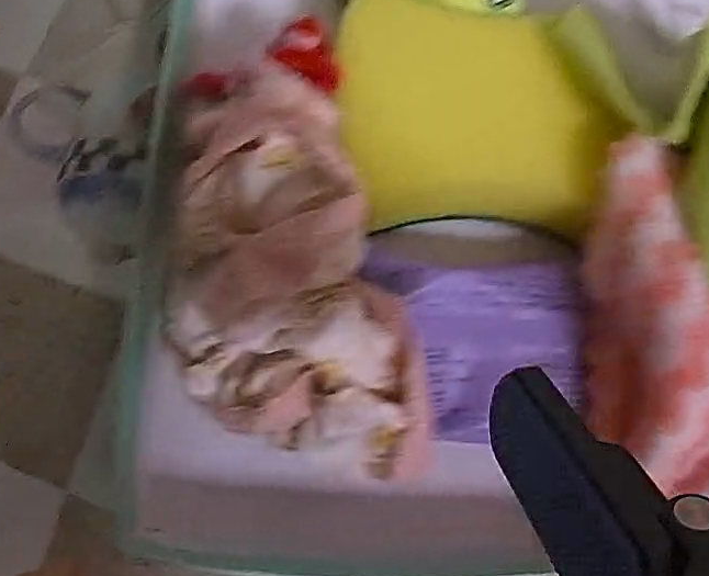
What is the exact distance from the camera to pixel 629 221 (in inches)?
6.87

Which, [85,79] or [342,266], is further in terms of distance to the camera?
[85,79]

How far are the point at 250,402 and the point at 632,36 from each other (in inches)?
8.00

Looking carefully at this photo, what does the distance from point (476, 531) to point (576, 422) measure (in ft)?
0.38

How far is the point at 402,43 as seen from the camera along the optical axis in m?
0.19

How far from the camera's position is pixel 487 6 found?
206mm

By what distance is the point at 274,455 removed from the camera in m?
0.20

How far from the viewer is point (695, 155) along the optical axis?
177 mm

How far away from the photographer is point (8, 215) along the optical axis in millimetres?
197

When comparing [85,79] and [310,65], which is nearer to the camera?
[310,65]

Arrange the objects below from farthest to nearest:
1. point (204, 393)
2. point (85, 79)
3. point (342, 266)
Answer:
1. point (85, 79)
2. point (204, 393)
3. point (342, 266)

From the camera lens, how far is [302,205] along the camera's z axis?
0.15m

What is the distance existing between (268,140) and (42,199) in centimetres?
9.4

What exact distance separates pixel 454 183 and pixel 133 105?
0.11 m

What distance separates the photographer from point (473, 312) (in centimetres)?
18.9

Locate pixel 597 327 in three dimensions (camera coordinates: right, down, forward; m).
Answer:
(0.074, 0.014, 0.196)

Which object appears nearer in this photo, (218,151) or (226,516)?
(218,151)

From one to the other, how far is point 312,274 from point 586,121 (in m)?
0.10

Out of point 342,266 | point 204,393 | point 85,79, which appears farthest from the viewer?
point 85,79

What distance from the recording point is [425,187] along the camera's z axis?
18.6cm

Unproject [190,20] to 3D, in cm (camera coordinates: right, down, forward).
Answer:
(-5.1, -8.5, 19.7)

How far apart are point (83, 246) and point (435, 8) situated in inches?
5.26

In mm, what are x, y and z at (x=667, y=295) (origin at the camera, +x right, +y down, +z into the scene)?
(82, 5, 164)
